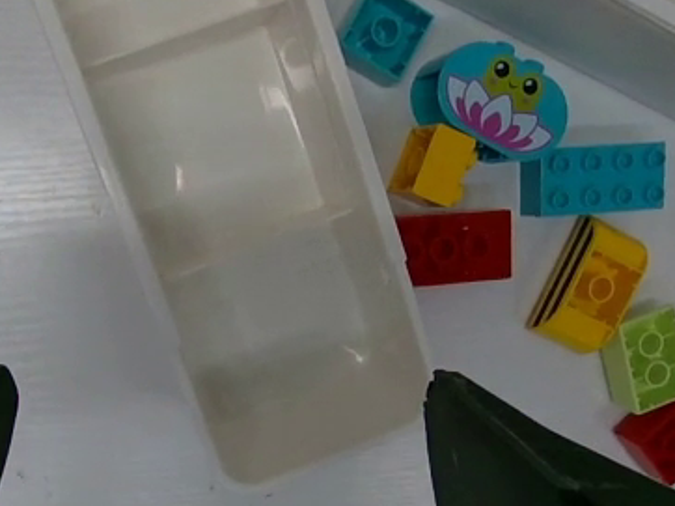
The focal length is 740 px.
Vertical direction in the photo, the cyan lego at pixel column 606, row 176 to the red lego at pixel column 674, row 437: down.
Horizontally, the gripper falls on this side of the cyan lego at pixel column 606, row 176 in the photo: left
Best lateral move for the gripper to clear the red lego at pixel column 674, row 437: left.
